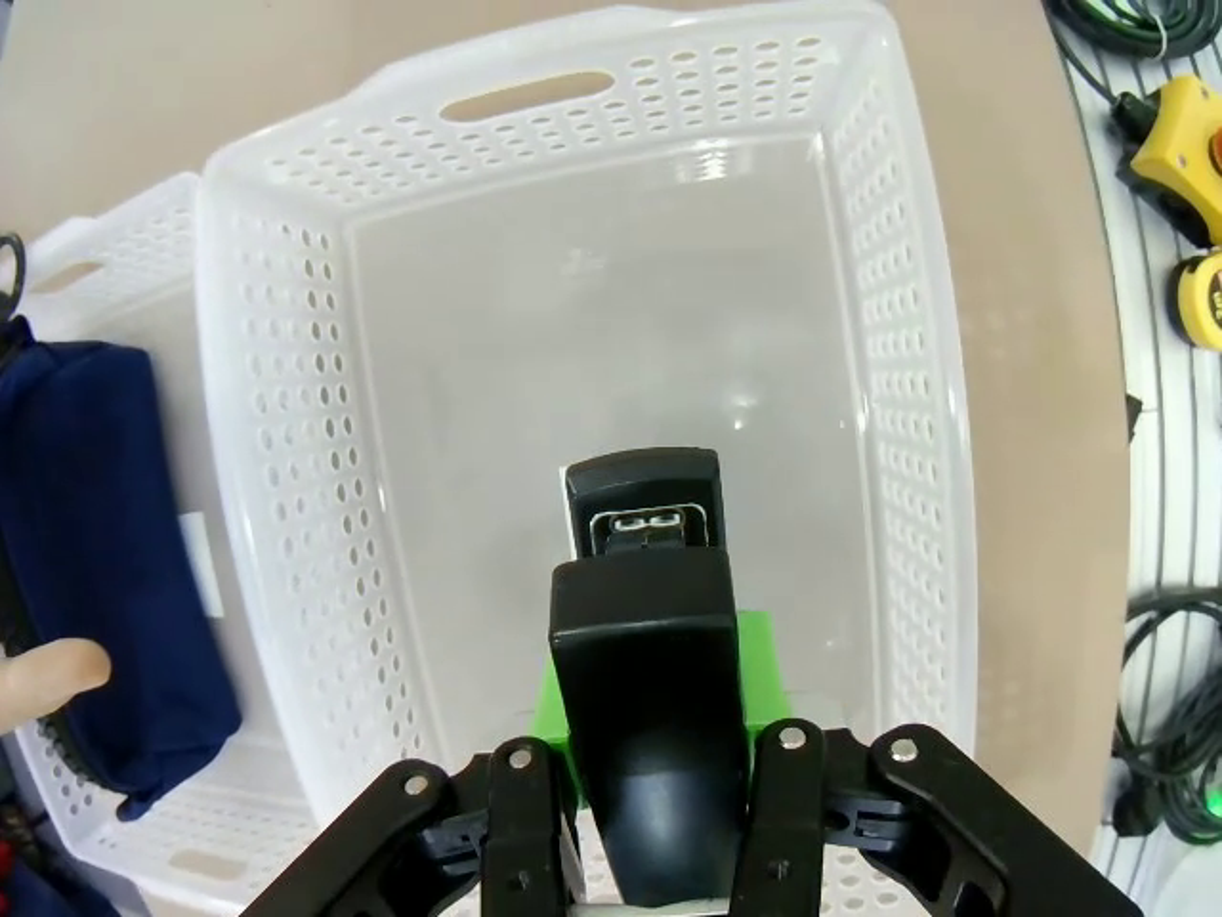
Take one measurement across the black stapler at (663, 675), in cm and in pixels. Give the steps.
Real size ≈ 2.6 cm
Opposite edges: (559, 686), (740, 668)
Size in the image = sqrt((740 - 559)^2 + (686 - 668)^2) = 182 px
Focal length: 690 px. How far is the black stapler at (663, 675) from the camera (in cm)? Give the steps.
Distance from the camera = focal length * real size / size in the image = 690 * 2.6 / 182 = 9.9 cm
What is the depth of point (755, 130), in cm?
22.0
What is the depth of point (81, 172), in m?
0.272
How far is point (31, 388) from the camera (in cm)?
21.3
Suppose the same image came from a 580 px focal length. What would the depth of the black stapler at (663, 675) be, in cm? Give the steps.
Distance from the camera = focal length * real size / size in the image = 580 * 2.6 / 182 = 8.3 cm
